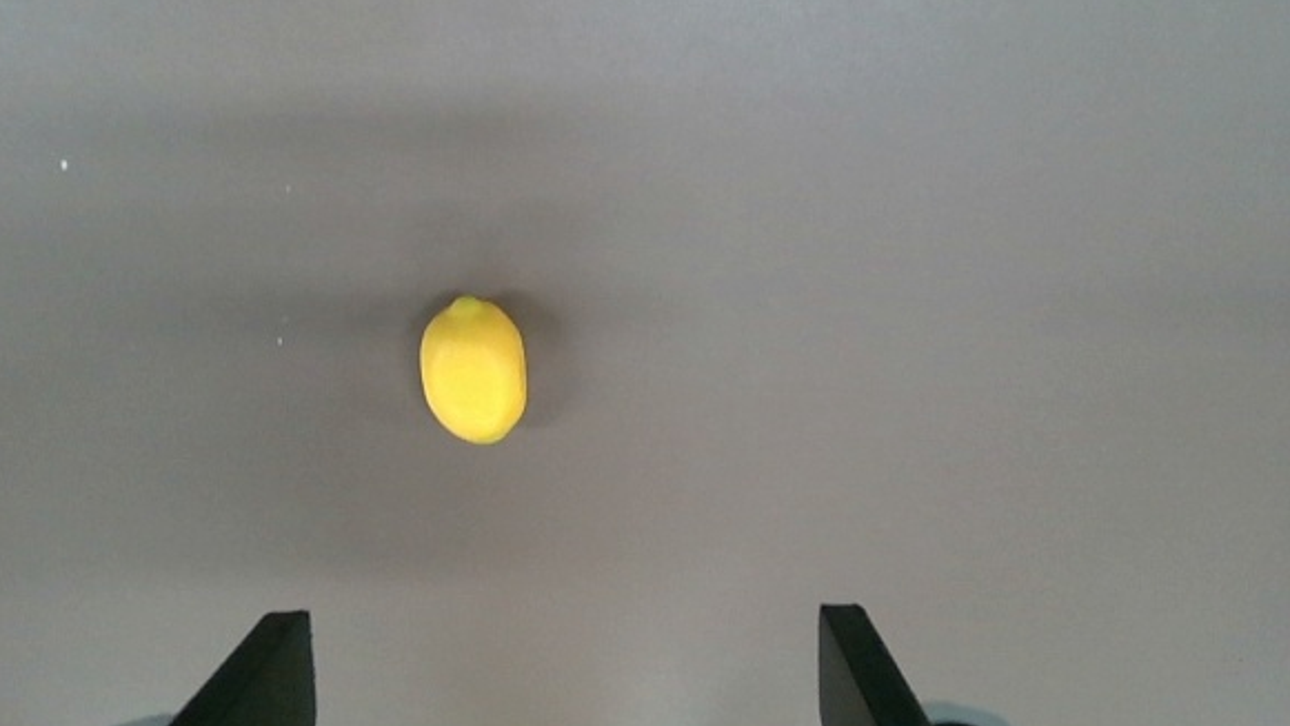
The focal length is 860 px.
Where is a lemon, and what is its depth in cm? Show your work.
Position in the image: (471, 349)
Edges: (472, 296), (472, 440)
Size in the image = 440 − 296 = 144 px
Physical size ≈ 8.5 cm
Distance = focal length × physical size / size in the image = 860 × 8.5 / 144 = 50.8 cm
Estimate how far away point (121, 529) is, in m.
0.58
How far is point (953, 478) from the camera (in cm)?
57.5
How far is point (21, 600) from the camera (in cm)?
59.8
